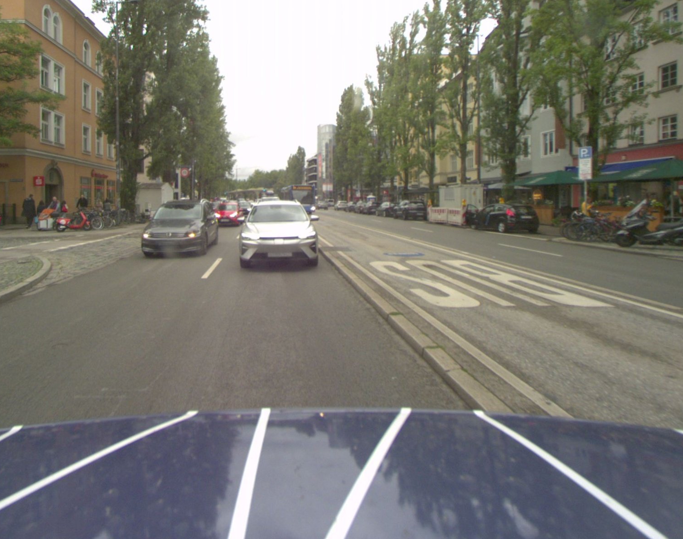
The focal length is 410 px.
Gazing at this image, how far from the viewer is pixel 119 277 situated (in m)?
8.68

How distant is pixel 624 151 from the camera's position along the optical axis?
95.6ft

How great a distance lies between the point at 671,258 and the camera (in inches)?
528

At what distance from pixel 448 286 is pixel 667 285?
176 inches

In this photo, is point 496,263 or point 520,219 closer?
point 496,263

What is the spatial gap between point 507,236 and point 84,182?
32770mm

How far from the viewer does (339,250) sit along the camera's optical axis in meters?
12.5

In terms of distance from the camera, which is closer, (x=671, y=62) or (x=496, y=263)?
(x=496, y=263)

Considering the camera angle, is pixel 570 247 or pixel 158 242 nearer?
pixel 158 242

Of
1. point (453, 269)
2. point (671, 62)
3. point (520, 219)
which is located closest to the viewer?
point (453, 269)

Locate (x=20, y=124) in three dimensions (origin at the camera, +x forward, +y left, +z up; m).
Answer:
(20.30, 18.70, 8.24)

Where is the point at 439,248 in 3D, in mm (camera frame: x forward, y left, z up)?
(14564, -3079, 785)

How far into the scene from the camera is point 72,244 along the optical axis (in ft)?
46.8

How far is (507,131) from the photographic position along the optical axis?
28.8 metres

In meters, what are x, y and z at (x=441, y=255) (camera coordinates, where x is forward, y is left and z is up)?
(11.69, -2.51, 0.44)

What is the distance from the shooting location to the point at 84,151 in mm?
30635

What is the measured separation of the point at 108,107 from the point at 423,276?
24.2 m

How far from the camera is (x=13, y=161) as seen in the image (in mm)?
22807

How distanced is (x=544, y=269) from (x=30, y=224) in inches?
925

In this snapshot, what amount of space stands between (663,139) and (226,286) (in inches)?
1133

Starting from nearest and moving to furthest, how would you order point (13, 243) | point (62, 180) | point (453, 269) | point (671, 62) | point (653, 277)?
point (453, 269), point (653, 277), point (13, 243), point (671, 62), point (62, 180)

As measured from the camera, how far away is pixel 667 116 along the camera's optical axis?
26035 millimetres

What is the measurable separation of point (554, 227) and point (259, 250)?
69.8ft
